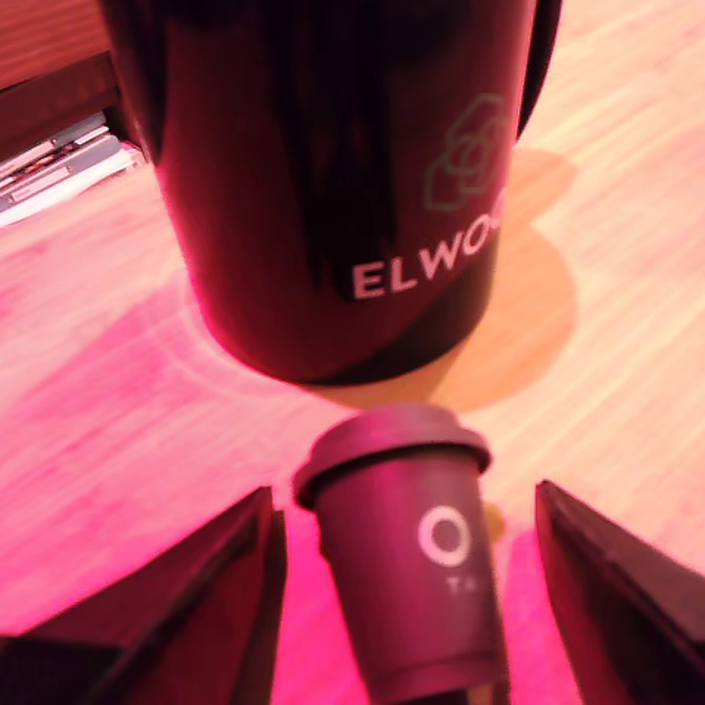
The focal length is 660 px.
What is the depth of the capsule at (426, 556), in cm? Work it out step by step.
Real size ≈ 2.6 cm
Edges: (330, 566), (491, 551)
Size in the image = √((491 − 330)² + (566 − 551)²) = 162 px
Distance = focal length × real size ÷ size in the image = 660 × 2.6 ÷ 162 = 10.6 cm
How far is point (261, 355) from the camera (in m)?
0.16
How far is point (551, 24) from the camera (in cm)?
17.8
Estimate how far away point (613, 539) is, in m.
0.10
